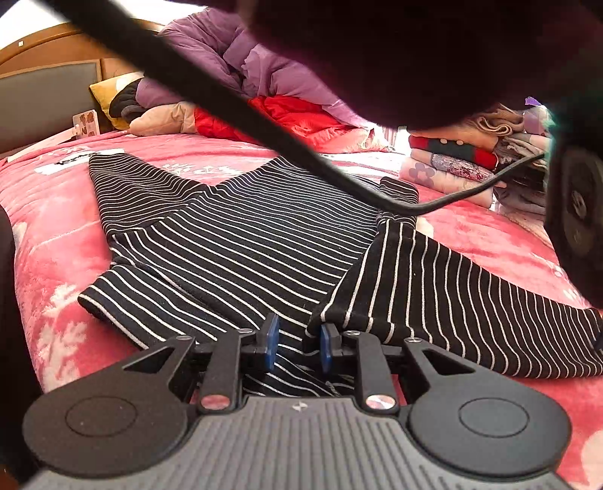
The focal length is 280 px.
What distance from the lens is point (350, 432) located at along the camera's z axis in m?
0.047

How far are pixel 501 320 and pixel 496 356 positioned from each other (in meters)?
0.044

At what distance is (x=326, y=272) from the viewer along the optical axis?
0.208m

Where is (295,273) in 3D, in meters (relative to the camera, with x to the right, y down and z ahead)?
(-0.004, 0.015, 0.202)

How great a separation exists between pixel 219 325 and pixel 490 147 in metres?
0.544

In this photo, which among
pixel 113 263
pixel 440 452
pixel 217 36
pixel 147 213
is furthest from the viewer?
pixel 217 36

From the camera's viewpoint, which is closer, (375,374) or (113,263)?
(375,374)

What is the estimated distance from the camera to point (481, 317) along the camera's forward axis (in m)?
0.167

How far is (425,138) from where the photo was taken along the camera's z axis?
1.580 ft

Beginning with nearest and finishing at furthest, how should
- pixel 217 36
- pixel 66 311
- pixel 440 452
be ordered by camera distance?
pixel 440 452
pixel 66 311
pixel 217 36

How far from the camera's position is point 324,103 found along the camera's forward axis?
661 millimetres

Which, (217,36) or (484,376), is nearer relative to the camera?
(484,376)

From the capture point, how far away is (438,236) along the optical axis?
0.985ft

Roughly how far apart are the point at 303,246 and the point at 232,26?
0.885 meters

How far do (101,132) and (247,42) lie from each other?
2.135 ft

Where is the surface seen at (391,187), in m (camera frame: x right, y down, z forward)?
(0.127, -0.092, 0.370)

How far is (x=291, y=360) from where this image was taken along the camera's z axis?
12.6 cm

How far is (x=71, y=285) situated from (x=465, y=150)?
1.990 ft

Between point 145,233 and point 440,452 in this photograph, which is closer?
point 440,452

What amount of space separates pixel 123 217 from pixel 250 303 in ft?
0.585

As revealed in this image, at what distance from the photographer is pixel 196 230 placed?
23.6 centimetres

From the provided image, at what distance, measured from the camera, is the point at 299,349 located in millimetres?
132

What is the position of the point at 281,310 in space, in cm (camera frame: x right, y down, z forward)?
(-1.1, 3.4, 16.9)
